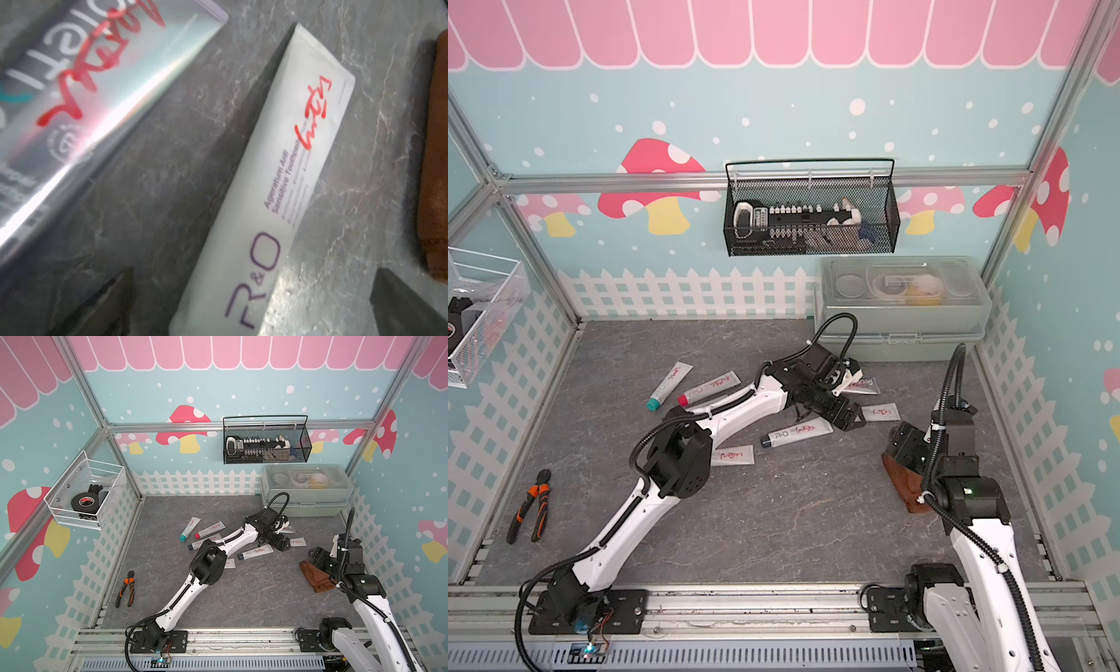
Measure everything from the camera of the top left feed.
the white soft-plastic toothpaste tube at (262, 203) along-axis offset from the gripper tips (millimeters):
18
